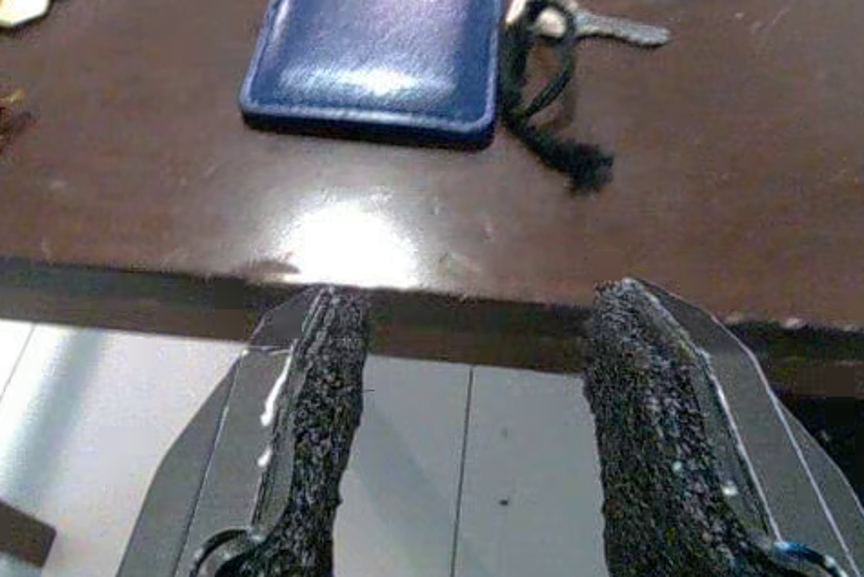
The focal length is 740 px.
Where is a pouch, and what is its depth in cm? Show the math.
Pixel: (381, 13)
Edges: (269, 7), (500, 28)
Size in pixels = sqrt((500 - 269)**2 + (28 - 7)**2) = 232 px
Actual size ~ 6.9 cm
Depth = focal length * actual size / size in pixels = 740 * 6.9 / 232 = 22.0 cm
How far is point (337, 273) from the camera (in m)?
0.178
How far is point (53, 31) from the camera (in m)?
0.226
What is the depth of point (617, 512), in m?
0.086
